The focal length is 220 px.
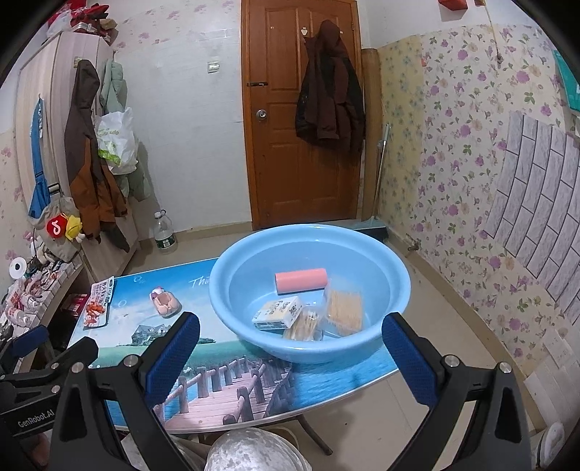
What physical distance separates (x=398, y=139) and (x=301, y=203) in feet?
2.953

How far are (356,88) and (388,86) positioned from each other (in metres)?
0.257

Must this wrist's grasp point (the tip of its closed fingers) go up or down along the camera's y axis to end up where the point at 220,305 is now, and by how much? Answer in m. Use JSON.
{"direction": "down", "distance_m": 0.024}

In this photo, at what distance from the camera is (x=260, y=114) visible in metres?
1.313

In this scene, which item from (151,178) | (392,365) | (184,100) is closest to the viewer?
(392,365)

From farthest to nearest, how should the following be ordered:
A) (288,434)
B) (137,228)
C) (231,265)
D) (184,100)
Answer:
(137,228) → (184,100) → (288,434) → (231,265)

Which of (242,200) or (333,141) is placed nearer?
(333,141)

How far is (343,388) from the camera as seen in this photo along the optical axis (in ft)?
0.721

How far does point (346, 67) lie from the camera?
1072 mm

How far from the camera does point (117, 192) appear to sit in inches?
35.83

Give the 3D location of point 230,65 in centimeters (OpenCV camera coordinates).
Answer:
(-40.9, -123.1, 107.3)

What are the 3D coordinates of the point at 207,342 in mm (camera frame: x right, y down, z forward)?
(-121, 136, 284)

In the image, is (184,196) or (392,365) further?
(184,196)

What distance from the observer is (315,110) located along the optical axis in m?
1.203

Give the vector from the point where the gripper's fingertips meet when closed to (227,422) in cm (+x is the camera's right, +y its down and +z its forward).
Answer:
(-7.1, 15.7, 5.3)

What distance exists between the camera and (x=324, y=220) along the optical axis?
6.126 feet

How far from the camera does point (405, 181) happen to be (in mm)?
1285

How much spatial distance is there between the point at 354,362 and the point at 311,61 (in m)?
1.639

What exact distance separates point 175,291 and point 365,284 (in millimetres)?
342

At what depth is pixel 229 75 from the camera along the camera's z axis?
3.657 feet

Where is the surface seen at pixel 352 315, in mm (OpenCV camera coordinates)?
(88, 95, 297)

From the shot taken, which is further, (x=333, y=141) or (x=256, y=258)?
(x=333, y=141)

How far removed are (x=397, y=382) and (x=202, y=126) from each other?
181.5cm

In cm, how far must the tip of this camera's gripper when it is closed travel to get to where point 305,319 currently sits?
17.6

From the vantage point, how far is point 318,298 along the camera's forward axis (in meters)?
0.359

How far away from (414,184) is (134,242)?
2.075 meters

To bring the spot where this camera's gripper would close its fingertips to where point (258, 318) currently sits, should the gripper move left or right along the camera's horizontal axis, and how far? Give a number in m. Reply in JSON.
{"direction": "left", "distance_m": 0.046}
